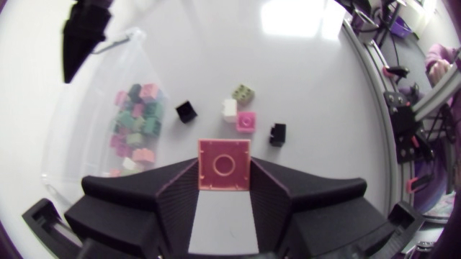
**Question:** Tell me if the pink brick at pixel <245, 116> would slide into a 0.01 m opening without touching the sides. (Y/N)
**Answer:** N

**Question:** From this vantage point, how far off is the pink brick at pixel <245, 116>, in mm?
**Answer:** ~279 mm

